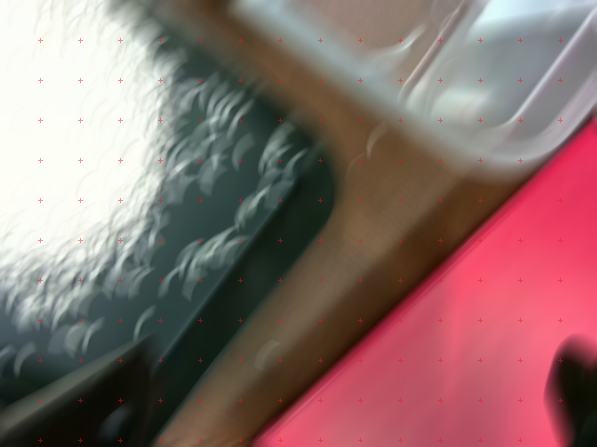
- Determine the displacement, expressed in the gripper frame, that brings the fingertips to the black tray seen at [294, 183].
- left 2.7cm, up 0.7cm, forward 10.0cm
